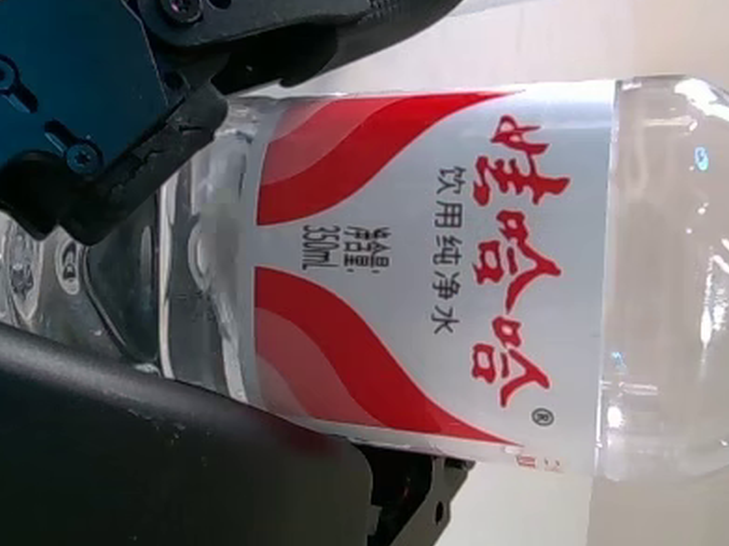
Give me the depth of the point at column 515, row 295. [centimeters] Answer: 8.1 cm.
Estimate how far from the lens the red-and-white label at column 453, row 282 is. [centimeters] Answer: 8.3 cm.
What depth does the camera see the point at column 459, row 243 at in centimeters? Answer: 8.3 cm.
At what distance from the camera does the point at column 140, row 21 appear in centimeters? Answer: 7.9 cm.
